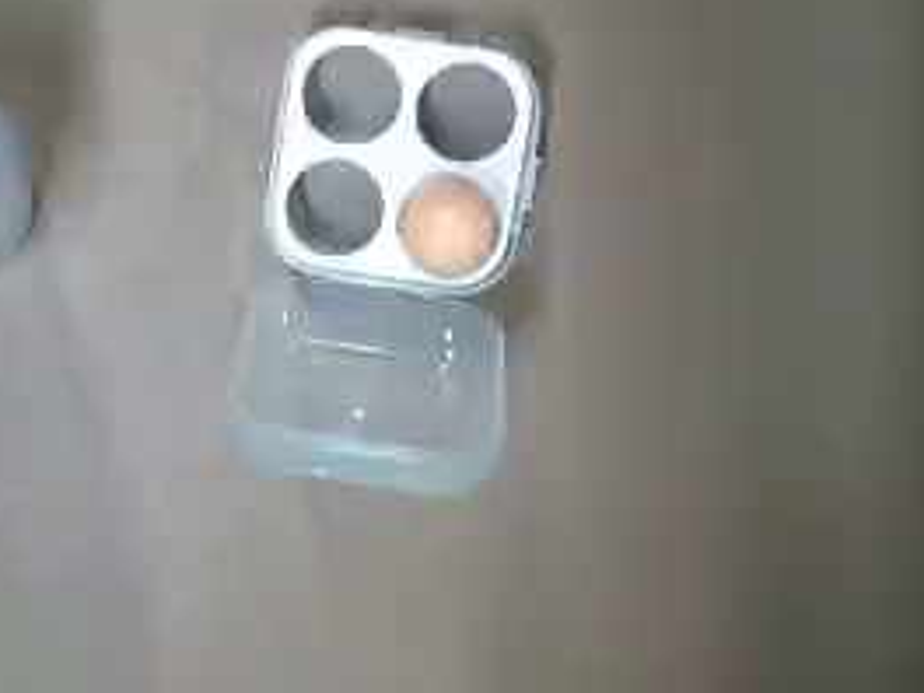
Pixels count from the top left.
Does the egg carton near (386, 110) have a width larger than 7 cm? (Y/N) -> Y
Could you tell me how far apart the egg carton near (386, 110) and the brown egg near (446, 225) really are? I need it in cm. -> It's about 5.8 cm.
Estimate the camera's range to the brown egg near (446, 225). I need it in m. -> Around 0.545 m.
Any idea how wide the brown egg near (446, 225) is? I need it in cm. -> Approximately 3.9 cm.
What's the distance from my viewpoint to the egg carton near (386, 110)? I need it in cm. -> It's roughly 56.6 cm from the lens.
